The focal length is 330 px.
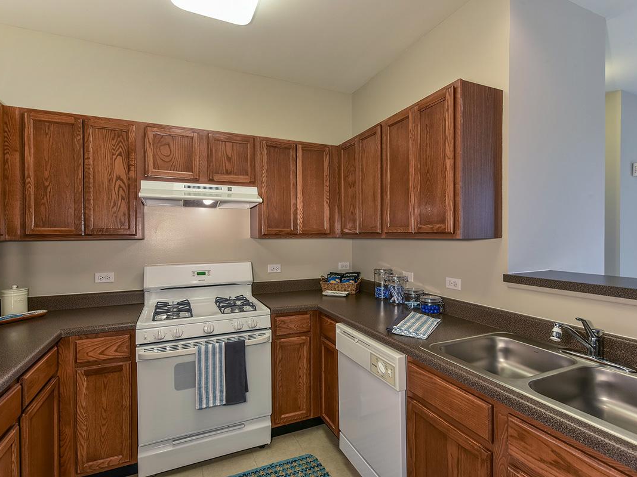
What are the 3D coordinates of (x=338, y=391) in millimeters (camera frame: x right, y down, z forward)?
(133, 1018, 2209)

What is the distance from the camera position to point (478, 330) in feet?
5.90

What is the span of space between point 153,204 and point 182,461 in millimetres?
1696

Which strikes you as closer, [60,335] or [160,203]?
[60,335]

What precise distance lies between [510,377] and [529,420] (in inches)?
22.7

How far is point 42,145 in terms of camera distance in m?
2.14

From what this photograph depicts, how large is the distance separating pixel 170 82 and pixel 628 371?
10.6 ft

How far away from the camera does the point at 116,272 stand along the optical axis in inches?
99.4

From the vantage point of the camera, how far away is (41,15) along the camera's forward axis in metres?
2.14

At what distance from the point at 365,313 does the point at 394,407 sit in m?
0.68

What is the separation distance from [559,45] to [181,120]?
2.62 m

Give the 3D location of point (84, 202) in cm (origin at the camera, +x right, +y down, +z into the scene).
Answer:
(-155, -24, 223)

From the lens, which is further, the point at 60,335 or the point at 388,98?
the point at 388,98

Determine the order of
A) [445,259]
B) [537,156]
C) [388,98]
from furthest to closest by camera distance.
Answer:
[388,98] > [445,259] > [537,156]

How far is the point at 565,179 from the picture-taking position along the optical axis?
6.37 feet

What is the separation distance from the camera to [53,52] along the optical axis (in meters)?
2.34

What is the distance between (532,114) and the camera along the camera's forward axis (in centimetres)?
183

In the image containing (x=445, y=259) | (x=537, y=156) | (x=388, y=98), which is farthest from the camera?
(x=388, y=98)

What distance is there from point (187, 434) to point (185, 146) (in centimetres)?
196

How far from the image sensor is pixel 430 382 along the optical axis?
142 cm

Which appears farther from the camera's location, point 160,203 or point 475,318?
point 160,203

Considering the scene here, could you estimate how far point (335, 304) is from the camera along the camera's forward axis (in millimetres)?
2487

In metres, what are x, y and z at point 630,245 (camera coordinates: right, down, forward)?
(2.92, 0.06, 3.07)
